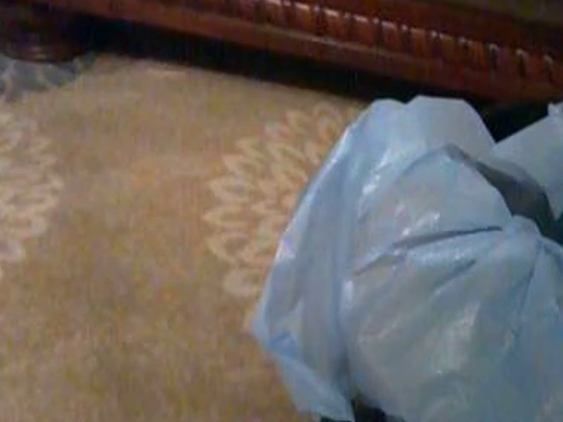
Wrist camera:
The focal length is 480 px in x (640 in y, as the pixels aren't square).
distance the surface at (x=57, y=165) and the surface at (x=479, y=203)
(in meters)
0.579

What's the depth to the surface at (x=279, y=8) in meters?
0.671

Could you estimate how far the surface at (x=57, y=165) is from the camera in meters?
0.630

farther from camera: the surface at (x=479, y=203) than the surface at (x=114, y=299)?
no

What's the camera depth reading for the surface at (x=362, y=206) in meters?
0.179

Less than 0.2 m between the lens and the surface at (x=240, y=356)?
no

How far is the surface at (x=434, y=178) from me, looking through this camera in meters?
0.173

